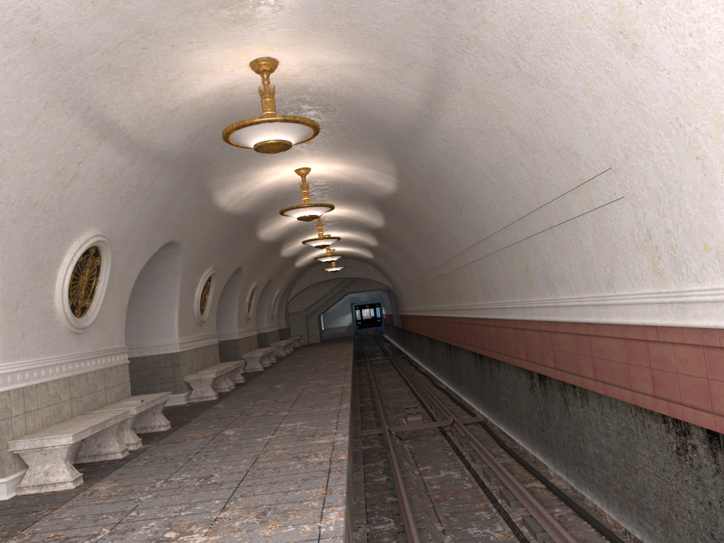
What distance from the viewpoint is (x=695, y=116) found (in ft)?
11.6

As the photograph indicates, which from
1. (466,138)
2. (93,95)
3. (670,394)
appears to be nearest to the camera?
(670,394)

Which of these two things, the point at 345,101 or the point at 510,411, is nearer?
the point at 345,101

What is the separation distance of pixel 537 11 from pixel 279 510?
3.84 m

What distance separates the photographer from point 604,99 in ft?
14.1

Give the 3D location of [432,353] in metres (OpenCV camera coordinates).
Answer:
(2.26, 2.63, 20.17)

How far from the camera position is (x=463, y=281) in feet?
40.0

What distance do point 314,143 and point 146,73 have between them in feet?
13.3

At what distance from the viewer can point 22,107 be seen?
16.6 ft

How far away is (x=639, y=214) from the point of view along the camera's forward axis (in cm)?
458

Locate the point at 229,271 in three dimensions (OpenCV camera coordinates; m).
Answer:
(-3.25, -0.01, 15.37)

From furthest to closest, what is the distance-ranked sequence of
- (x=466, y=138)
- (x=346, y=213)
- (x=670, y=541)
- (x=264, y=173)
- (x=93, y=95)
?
(x=346, y=213)
(x=264, y=173)
(x=466, y=138)
(x=93, y=95)
(x=670, y=541)

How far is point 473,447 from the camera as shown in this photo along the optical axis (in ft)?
31.4

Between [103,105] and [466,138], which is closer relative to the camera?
[103,105]

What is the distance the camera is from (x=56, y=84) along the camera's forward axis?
5.15 metres

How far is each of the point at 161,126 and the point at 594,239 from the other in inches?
188

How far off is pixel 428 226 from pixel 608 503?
7.14m

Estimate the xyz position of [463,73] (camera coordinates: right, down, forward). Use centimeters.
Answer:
(92, -179, 566)

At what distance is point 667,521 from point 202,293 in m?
10.3

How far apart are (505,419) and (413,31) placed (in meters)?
7.21

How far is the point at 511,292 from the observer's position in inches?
345

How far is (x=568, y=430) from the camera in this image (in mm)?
7363
